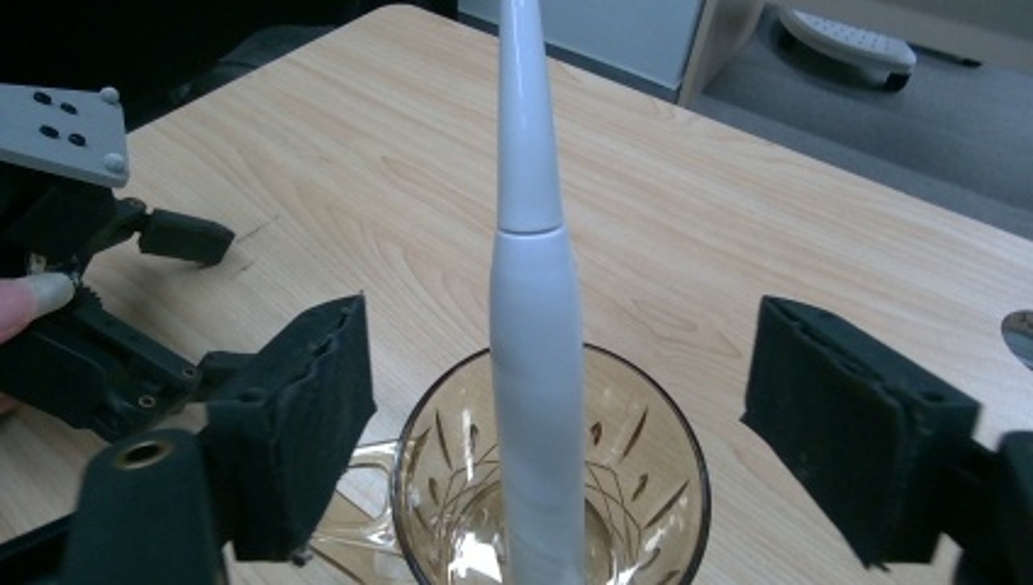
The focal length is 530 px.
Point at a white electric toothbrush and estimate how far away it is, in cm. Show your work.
Pixel: (537, 303)
Edge pixels: (490, 292), (578, 292)
Span in pixels = 578 − 490 = 88 px
Actual span ≈ 2.1 cm
Distance = focal length × actual span ÷ span in pixels = 530 × 2.1 ÷ 88 = 12.6 cm
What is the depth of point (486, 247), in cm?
31.1
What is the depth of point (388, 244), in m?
0.312
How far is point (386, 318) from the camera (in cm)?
28.1
